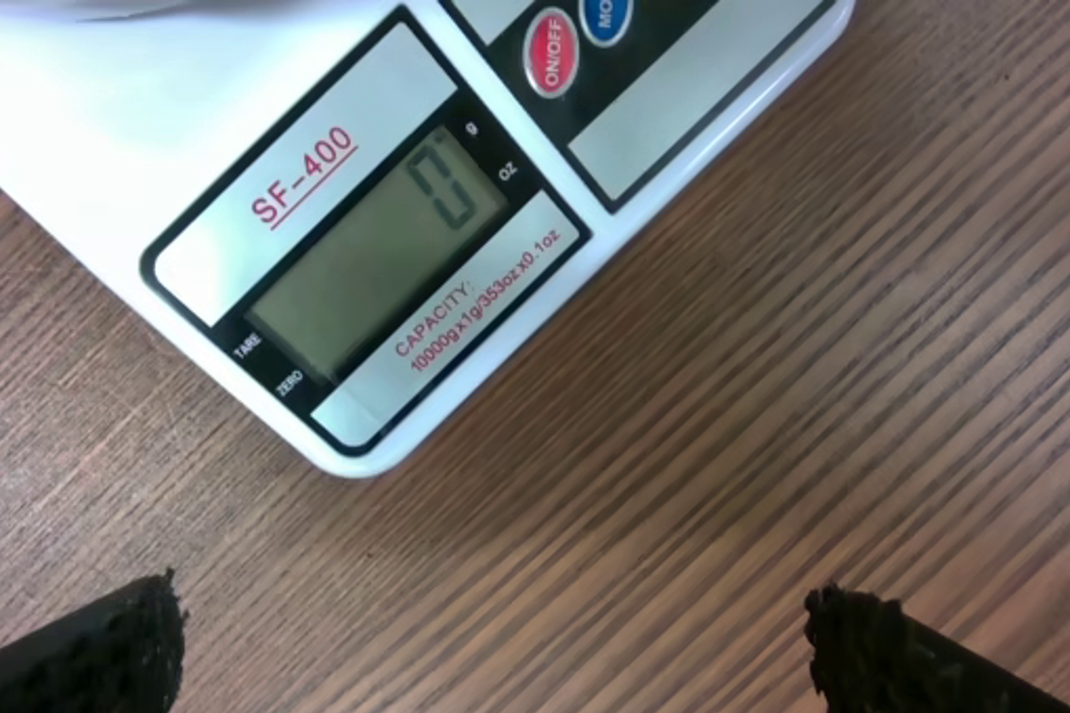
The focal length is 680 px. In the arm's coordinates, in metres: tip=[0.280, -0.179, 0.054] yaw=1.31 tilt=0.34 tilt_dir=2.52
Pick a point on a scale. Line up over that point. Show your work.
Scale: pixel (347, 177)
Going straight down, the gripper lands at: (477, 481)
Offset right in the image ~ -0.026 m
Offset up in the image ~ 0.066 m
Image right, in the arm's axes = (cos(yaw), sin(yaw)) = (cos(1.31), sin(1.31)) = (0.258, 0.966)
Image up, in the arm's axes = (-sin(yaw), cos(yaw)) = (-0.966, 0.258)
Move = offset right * image right + offset up * image up = -0.026 * (0.258, 0.966) + 0.066 * (-0.966, 0.258) = (-0.070, -0.008) m
New position = tip + move = (0.280, -0.179) + (-0.070, -0.008) = (0.210, -0.187) m
Length of the move = sqrt((-0.070)**2 + (-0.008)**2) = 0.070 m
Lined up to begin with (within 0.02 m)? 0.070 >= 0.02, so no
